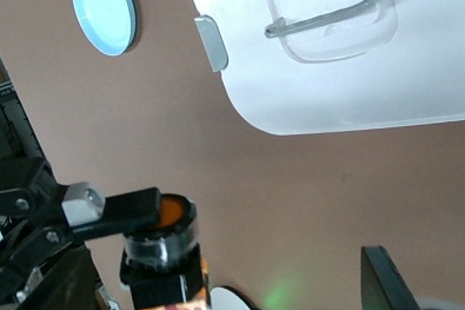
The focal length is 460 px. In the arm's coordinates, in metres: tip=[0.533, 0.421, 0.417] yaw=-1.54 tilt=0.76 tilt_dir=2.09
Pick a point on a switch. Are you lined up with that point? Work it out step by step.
Switch: at (161, 243)
Where the gripper would land if lowered straight down: (462, 51)
Gap right in the image ≈ -0.136 m
Gap up in the image ≈ -0.128 m
Image right, in the arm's axes = (cos(yaw), sin(yaw)) = (cos(-1.54), sin(-1.54)) = (0.031, -1.000)
Image up, in the arm's axes = (-sin(yaw), cos(yaw)) = (1.000, 0.031)
Move = gap right × image right + gap up × image up = -0.136 × (0.031, -1.000) + (-0.128) × (1.000, 0.031) = (-0.132, 0.132) m
Goal = tip + move = (0.533, 0.421) + (-0.132, 0.132) = (0.401, 0.553) m
Distance to move = √((-0.132)² + 0.132²) = 0.187 m
Lined up (within 0.02 m)? 0.187 ≥ 0.02, so no
